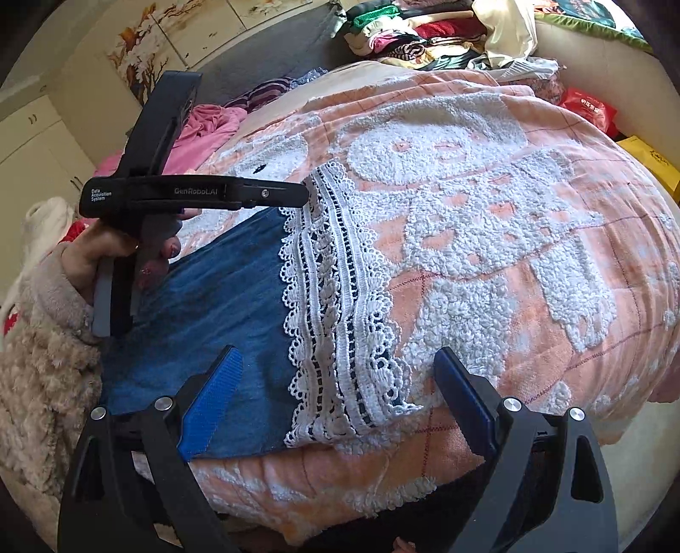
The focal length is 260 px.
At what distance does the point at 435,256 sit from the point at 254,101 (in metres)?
1.877

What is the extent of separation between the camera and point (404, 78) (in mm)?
387

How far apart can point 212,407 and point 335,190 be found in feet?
0.550

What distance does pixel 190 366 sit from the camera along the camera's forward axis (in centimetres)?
17.8

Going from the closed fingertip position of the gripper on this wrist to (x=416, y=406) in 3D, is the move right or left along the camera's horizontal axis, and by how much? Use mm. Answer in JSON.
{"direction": "right", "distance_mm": 34}

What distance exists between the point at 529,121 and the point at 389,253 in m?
0.252

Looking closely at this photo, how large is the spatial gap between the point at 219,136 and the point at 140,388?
1113 millimetres

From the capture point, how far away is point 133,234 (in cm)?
14.4

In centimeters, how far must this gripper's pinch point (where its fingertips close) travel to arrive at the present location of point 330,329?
1.3

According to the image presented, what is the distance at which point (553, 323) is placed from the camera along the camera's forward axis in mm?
92

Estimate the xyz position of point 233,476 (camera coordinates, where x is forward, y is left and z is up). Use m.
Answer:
(0.136, 0.074, -0.141)

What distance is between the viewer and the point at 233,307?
18.4 centimetres

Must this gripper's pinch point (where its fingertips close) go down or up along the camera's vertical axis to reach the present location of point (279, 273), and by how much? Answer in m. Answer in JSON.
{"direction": "up", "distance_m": 0.041}

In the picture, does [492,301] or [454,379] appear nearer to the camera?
[454,379]

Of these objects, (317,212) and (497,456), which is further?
(317,212)

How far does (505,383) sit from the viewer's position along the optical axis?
90 millimetres

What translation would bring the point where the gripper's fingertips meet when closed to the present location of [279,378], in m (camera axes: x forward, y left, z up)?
(0.012, 0.035, -0.021)

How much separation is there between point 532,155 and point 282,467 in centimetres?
31.0

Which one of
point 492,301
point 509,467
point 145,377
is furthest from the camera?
point 145,377

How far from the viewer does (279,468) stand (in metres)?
0.125

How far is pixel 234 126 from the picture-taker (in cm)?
105.7

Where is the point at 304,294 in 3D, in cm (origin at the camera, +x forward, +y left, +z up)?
(15.7, 2.0, -0.8)

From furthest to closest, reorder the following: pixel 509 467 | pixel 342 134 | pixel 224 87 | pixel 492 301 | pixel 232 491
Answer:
pixel 224 87 > pixel 342 134 > pixel 232 491 > pixel 492 301 > pixel 509 467

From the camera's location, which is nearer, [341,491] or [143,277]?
[341,491]

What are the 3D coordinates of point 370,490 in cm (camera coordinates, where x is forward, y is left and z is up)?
(9.1, -1.5, -9.7)

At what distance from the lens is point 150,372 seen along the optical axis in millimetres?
195

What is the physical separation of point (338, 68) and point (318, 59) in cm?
20.3
